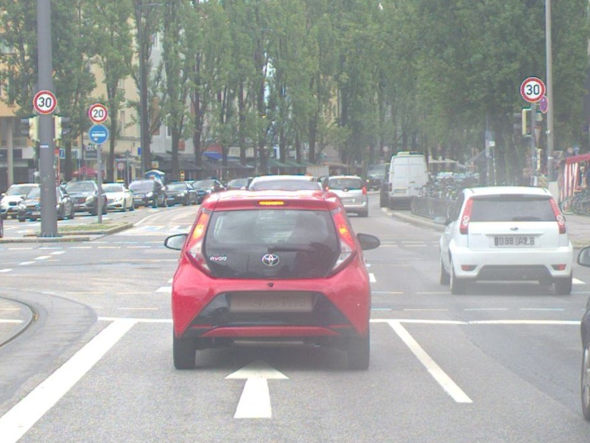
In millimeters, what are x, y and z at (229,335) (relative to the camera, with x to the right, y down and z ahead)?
(-497, 868, 17277)

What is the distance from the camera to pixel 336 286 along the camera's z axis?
17444 mm

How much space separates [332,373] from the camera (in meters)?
18.0

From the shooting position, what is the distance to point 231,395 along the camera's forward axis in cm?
1600

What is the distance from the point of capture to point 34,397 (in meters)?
15.6

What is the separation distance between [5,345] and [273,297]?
4.18 m

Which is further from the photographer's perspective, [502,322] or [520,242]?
[520,242]

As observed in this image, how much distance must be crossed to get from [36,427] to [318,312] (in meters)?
4.03

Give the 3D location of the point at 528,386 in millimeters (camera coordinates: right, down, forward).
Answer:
(1758, 1232, 16961)

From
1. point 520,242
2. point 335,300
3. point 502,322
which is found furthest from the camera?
point 520,242

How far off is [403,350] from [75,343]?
3.01 metres

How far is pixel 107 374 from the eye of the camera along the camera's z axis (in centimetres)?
1776

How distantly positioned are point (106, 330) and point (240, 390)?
616 cm

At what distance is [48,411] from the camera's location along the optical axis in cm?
1481

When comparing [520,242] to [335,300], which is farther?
[520,242]

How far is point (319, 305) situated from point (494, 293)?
13.1m

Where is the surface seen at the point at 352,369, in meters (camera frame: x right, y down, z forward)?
(0.46, 1.18, 18.15)

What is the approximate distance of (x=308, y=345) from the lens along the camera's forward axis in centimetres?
1773

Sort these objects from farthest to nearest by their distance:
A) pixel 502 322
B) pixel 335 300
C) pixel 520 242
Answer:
pixel 520 242 → pixel 502 322 → pixel 335 300

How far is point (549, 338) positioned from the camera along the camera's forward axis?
872 inches

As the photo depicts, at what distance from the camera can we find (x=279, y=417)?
14.5 meters

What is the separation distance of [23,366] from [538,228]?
41.8 feet
